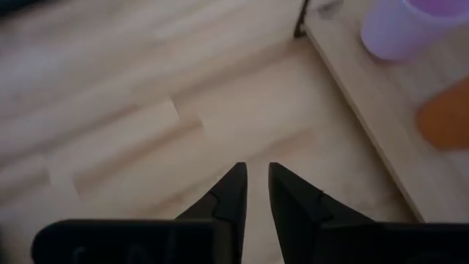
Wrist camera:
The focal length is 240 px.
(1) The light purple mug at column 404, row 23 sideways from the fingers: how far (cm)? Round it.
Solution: Just about 17 cm to the right.
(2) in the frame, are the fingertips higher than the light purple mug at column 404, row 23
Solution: No.
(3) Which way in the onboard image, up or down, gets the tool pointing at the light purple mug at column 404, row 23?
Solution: Up, in the camera frame.
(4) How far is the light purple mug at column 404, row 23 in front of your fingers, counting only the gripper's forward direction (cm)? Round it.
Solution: Around 19 cm to go.
